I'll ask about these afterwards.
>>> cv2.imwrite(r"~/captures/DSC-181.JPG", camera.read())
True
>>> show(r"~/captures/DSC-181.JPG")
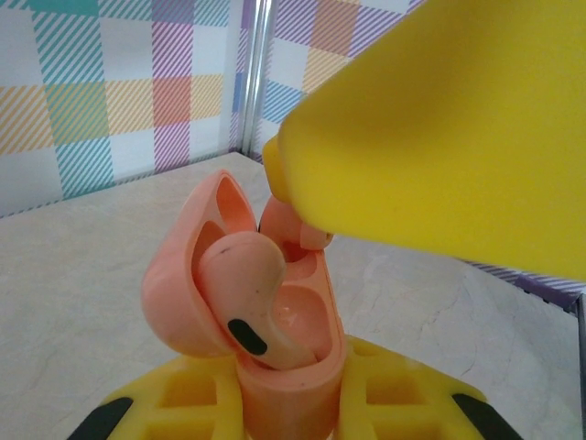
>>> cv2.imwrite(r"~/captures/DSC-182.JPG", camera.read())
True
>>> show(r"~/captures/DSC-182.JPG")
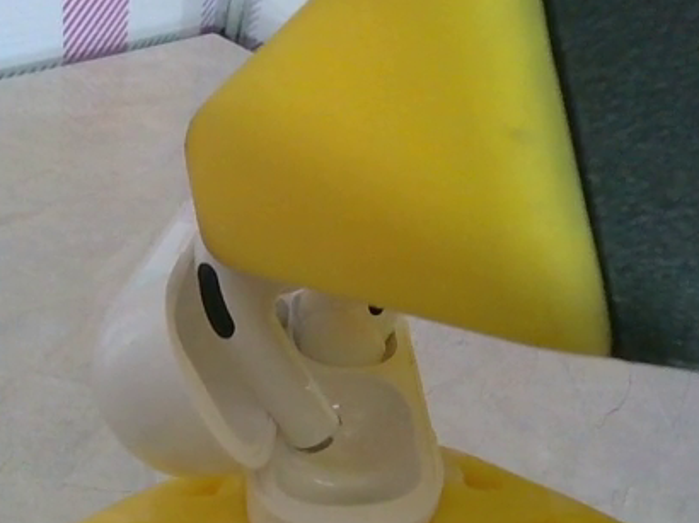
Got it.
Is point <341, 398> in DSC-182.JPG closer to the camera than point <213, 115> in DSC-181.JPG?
yes
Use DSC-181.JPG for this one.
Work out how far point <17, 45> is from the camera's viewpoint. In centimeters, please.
44.5 cm
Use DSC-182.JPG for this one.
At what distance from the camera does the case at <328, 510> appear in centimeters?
6.5 cm
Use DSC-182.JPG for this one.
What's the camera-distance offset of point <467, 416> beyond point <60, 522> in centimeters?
11.8 cm
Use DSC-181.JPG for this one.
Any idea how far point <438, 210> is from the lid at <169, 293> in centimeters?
3.8 cm
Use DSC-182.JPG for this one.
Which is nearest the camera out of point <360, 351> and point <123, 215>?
point <360, 351>
